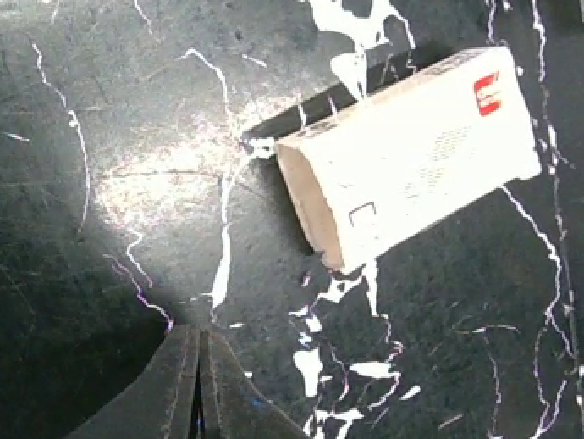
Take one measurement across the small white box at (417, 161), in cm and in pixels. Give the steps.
Real size ≈ 3.2 cm
Edge pixels: (382, 90), (444, 216)
Apparent size = √((444 - 382)² + (216 - 90)²) = 140 px
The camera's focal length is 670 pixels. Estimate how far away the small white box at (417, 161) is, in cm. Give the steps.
Distance from the camera = focal length · real size / apparent size = 670 · 3.2 / 140 = 15.3 cm
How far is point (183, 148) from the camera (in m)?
0.147
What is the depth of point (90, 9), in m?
0.132
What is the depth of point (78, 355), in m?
0.153
